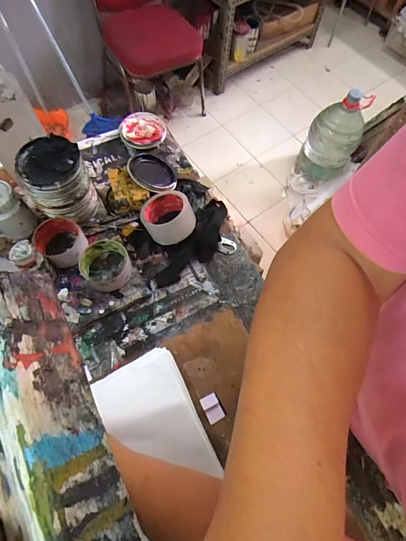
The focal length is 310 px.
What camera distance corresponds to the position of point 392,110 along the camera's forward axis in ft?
4.79

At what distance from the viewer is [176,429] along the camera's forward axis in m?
0.49

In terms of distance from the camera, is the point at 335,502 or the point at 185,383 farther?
the point at 185,383

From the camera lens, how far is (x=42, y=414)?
0.14 metres

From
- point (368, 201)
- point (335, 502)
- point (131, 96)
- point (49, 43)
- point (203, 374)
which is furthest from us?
point (131, 96)

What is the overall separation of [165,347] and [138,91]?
162.9cm

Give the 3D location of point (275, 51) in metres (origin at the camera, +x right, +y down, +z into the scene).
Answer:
(0.490, -1.478, 2.057)

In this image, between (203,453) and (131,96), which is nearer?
(203,453)

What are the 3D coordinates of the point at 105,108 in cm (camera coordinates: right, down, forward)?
(-58.8, -97.5, 186.3)

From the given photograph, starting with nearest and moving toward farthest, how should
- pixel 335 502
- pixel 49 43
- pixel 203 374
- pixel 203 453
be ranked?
1. pixel 335 502
2. pixel 203 453
3. pixel 203 374
4. pixel 49 43

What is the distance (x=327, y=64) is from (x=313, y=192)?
1287 millimetres

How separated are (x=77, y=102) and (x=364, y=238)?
202.9cm

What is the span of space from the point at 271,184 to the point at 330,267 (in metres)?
1.63

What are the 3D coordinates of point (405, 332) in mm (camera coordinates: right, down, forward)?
(173, 52, 269)

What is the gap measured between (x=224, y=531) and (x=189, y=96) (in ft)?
7.12

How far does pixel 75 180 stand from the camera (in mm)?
521

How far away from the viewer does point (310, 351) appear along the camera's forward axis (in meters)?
0.18

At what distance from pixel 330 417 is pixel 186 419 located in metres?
0.38

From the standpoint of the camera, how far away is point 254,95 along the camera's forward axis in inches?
85.03

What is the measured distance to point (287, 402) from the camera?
162 millimetres

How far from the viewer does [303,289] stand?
0.21 metres

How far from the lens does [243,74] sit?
2000mm

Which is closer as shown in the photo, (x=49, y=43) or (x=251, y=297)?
(x=251, y=297)
